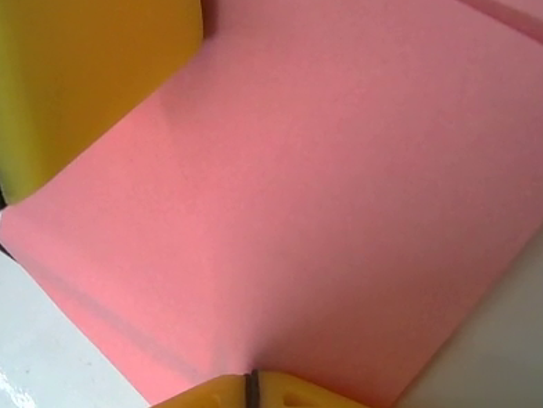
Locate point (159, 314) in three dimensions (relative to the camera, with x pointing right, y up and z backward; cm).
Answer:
(-2.2, -2.2, -10.5)

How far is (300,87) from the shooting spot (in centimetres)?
7.9

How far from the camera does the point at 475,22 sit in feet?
0.21

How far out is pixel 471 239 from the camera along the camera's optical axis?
0.07 m

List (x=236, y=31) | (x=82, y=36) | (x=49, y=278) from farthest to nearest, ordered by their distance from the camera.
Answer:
(x=49, y=278) → (x=236, y=31) → (x=82, y=36)

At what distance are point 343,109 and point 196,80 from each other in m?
0.03

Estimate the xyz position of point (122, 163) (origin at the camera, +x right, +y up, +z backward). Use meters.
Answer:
(-0.028, 0.008, -0.103)

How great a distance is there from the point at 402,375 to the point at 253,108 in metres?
0.04

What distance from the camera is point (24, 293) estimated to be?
131 mm

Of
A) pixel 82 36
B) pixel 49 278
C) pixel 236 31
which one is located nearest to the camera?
pixel 82 36

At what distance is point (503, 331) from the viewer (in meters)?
0.07

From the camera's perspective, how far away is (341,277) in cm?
8.1

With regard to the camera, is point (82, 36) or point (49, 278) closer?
point (82, 36)

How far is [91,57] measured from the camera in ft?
0.21

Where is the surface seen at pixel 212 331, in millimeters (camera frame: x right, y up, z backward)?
(-11, -23, -98)

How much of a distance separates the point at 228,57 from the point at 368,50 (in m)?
0.02

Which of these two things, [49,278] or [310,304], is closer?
[310,304]

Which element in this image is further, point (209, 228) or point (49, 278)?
point (49, 278)

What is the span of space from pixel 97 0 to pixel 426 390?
2.64 inches

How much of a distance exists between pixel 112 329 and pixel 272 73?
66 millimetres

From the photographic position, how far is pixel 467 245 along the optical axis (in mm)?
70

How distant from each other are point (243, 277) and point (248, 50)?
0.120 ft

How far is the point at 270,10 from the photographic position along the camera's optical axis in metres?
0.08
